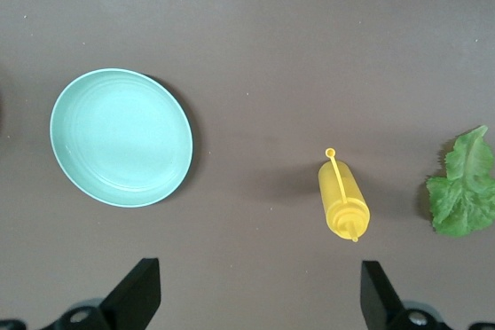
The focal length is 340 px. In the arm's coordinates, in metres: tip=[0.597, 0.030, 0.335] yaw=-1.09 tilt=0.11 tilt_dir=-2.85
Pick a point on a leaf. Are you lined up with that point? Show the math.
Leaf: at (466, 199)
Spot straight below the gripper: (280, 132)
Gap right in the image ≈ 0.272 m
Gap up in the image ≈ -0.100 m
Image right, in the arm's axes = (cos(yaw), sin(yaw)) = (cos(-1.09), sin(-1.09)) = (0.462, -0.887)
Image up, in the arm's axes = (-sin(yaw), cos(yaw)) = (0.887, 0.462)
Move = gap right * image right + gap up * image up = 0.272 * (0.462, -0.887) + (-0.100) * (0.887, 0.462) = (0.037, -0.287) m
New position = tip + move = (0.597, 0.030) + (0.037, -0.287) = (0.634, -0.257) m
Length of the move = sqrt(0.037^2 + (-0.287)^2) = 0.289 m
Lined up (within 0.02 m)? 0.289 >= 0.02, so no
